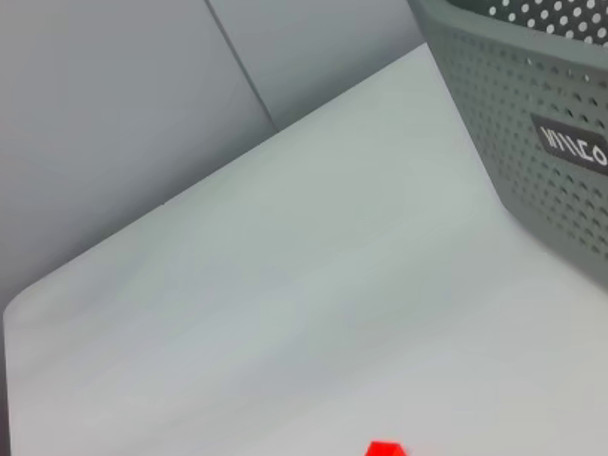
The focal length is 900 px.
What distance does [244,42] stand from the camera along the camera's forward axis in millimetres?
832

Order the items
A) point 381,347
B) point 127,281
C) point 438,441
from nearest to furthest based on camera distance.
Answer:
1. point 438,441
2. point 381,347
3. point 127,281

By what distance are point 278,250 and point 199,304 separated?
6.8cm

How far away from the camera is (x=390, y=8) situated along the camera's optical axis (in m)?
0.871

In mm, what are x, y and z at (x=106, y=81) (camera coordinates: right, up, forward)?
(-175, 130, 795)

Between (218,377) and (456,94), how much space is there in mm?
222

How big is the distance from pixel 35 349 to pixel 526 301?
399 millimetres

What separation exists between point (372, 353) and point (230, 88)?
15.86 inches

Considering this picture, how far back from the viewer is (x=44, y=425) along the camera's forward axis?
609 mm

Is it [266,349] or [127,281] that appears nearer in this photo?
[266,349]

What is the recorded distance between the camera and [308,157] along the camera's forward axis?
76.2 centimetres

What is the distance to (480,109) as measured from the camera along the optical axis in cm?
47.8

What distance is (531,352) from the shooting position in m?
0.456

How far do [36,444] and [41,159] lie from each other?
29.1 centimetres

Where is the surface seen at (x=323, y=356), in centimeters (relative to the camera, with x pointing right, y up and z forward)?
(1.1, -7.4, 52.8)

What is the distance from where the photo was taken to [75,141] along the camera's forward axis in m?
0.804

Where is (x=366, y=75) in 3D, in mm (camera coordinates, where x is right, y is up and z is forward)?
(62, 151, 890)

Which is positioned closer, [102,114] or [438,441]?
[438,441]

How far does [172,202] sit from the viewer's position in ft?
2.679

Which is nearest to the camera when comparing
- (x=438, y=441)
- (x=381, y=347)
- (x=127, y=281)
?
(x=438, y=441)

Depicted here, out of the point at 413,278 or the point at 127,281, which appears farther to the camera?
the point at 127,281

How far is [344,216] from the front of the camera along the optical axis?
25.63 inches

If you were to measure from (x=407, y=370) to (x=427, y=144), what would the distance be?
0.240 m
